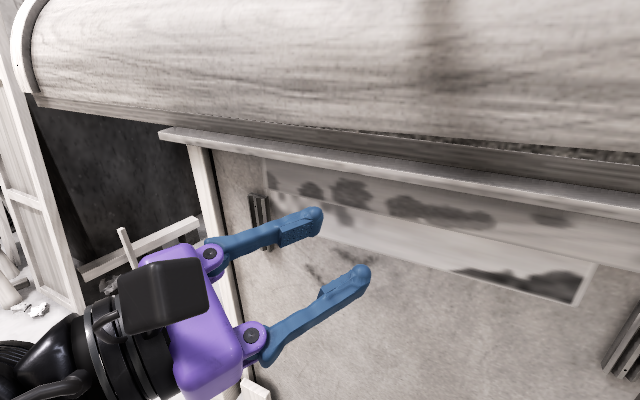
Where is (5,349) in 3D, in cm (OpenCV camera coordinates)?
(-16.1, 7.7, 16.3)

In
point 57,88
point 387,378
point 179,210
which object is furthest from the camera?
point 179,210

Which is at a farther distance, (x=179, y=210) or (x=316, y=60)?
(x=179, y=210)

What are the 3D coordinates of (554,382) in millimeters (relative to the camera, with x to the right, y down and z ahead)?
(232, 181, 315)

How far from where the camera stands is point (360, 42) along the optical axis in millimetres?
267

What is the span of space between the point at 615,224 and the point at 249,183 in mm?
344

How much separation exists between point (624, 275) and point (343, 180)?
239mm

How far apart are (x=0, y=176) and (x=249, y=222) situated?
1.29 meters

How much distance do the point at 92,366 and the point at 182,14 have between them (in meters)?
0.36

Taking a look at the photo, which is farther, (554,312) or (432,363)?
(432,363)

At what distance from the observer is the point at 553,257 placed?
10.37 inches

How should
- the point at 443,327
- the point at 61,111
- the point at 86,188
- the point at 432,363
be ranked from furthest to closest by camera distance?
the point at 86,188 → the point at 61,111 → the point at 432,363 → the point at 443,327

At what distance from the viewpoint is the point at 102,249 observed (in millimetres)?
1415

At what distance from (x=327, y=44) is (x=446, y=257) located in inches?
8.96

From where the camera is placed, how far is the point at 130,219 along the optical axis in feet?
4.94

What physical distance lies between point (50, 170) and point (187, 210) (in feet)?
2.18

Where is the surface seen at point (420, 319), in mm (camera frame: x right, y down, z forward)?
(114, 135, 359)

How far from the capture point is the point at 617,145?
0.21m

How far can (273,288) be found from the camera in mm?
462

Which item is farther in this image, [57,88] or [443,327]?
[57,88]

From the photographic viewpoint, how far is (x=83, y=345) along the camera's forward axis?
154 millimetres

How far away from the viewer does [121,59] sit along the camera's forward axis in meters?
0.40

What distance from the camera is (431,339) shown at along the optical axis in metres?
0.36
